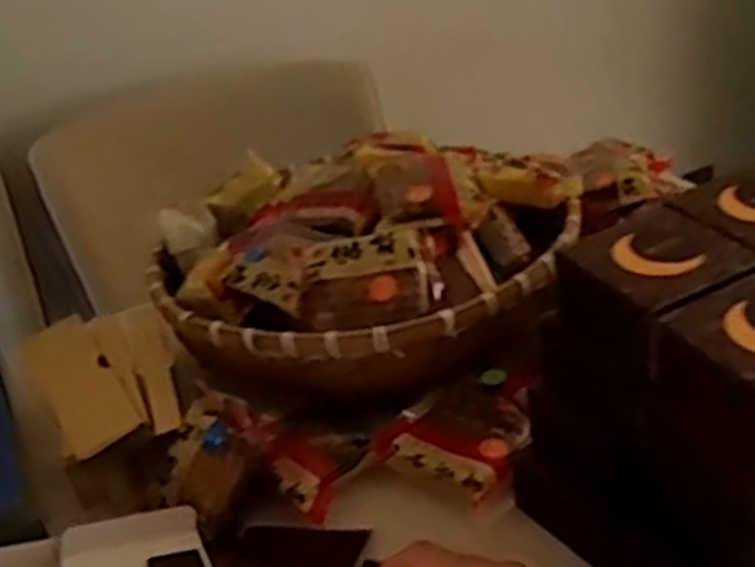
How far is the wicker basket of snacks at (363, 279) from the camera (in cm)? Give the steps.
Edges: (158, 217), (555, 280)
Physical size ≈ 33.8 cm
Apparent size = √((555 − 158)² + (280 − 217)²) = 402 px
Focal length ≈ 910 px
Distance from the camera = focal length × physical size ÷ apparent size = 910 × 33.8 ÷ 402 = 76.5 cm
